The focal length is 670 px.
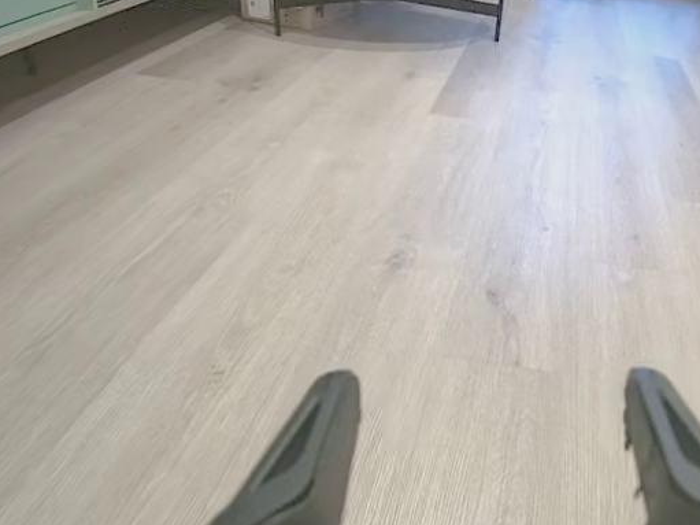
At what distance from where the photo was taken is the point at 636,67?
2.12 m

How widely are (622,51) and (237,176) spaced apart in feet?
5.29

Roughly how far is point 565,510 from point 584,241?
1.968 feet

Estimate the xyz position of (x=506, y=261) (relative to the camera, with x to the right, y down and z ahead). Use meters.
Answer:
(0.252, -0.004, 1.082)

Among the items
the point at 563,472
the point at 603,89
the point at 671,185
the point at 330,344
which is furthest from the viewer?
the point at 603,89

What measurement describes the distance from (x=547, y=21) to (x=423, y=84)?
108.7cm

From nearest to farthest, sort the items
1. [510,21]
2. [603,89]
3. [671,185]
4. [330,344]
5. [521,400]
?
[521,400], [330,344], [671,185], [603,89], [510,21]

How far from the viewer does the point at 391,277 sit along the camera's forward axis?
3.420ft

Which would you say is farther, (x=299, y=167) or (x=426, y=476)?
(x=299, y=167)

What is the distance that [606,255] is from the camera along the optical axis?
3.595 feet

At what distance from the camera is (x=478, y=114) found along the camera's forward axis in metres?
1.69

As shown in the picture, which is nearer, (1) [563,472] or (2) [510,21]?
(1) [563,472]

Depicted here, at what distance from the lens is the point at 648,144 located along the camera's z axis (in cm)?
154.3

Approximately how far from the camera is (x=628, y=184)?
4.417 feet

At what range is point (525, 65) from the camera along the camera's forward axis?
2.08 meters

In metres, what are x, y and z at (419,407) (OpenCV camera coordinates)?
(0.081, 0.174, 0.799)

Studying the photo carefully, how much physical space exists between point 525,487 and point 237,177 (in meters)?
0.87

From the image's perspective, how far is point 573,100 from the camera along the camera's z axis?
70.84 inches

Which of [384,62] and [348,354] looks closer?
[348,354]

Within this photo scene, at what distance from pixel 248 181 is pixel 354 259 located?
337 millimetres

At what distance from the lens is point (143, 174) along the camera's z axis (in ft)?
4.46

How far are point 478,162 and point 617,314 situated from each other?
579 mm

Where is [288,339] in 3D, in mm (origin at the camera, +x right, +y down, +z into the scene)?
(-80, 102, 923)
